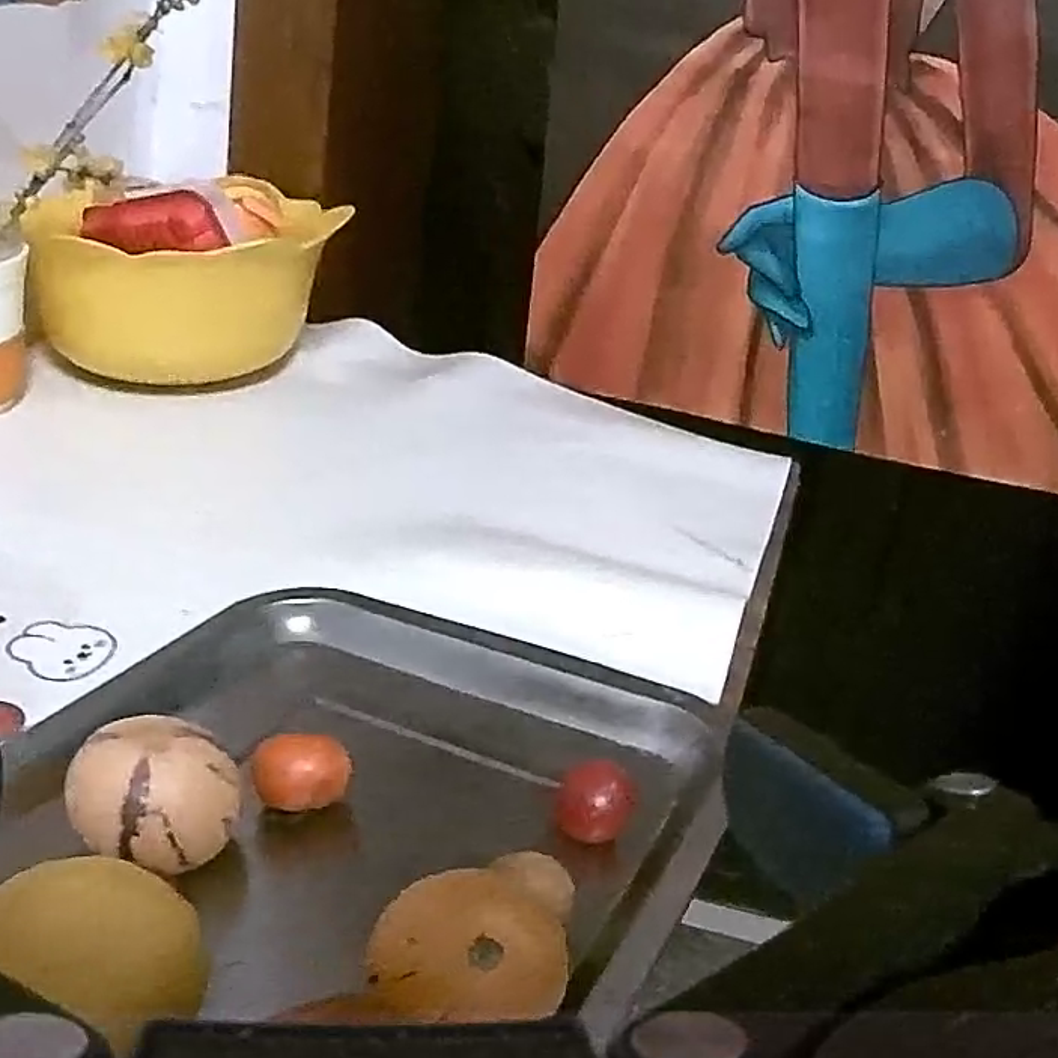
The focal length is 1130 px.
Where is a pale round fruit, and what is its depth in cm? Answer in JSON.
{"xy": [151, 792], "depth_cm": 29.6}
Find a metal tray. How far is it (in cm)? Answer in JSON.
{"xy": [509, 659], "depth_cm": 40.7}
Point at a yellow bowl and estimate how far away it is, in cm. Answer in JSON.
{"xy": [176, 306], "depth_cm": 63.8}
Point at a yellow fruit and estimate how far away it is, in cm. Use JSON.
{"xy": [86, 936], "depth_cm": 22.6}
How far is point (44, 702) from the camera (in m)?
0.389
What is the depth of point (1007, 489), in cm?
88.3
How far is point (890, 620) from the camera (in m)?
0.965
